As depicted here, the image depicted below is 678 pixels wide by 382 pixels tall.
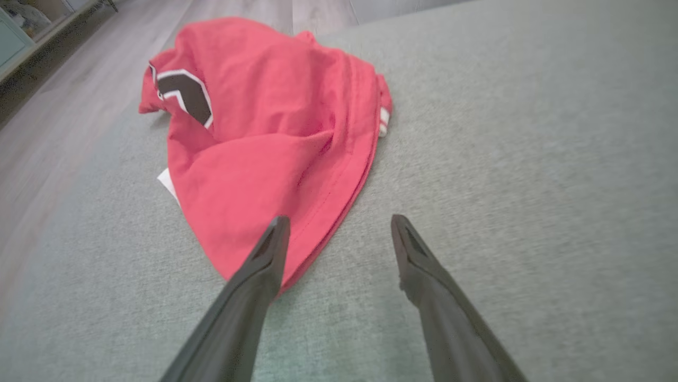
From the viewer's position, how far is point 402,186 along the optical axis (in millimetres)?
149

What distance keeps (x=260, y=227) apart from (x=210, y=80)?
0.108 m

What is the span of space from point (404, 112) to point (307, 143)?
3.07 inches

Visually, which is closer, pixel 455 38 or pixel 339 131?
pixel 339 131

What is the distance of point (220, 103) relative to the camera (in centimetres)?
16.7

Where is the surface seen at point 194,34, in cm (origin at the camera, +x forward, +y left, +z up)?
(17.5, 10.0, 11.7)

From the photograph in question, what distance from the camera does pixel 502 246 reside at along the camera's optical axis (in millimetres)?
123

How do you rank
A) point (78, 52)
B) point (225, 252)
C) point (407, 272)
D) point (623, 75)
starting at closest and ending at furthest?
point (407, 272) < point (225, 252) < point (623, 75) < point (78, 52)

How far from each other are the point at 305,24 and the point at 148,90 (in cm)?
122.9

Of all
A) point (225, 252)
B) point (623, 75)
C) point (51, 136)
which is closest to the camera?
point (225, 252)

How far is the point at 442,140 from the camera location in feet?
0.531

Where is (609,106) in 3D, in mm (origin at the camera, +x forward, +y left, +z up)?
(154, -171, 60)

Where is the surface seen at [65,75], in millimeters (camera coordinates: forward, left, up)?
(1387, 1561, 728)

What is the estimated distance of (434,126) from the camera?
170mm

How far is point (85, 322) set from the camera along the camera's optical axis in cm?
14.3

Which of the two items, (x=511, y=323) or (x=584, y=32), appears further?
(x=584, y=32)

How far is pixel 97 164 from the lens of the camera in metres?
0.236

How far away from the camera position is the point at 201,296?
13.7 cm

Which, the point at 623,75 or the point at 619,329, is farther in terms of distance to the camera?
the point at 623,75

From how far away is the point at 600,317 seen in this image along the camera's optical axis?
10.2 centimetres

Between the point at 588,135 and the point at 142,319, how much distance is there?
27.3cm

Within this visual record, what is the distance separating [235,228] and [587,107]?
22.6cm

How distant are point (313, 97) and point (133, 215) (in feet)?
0.503
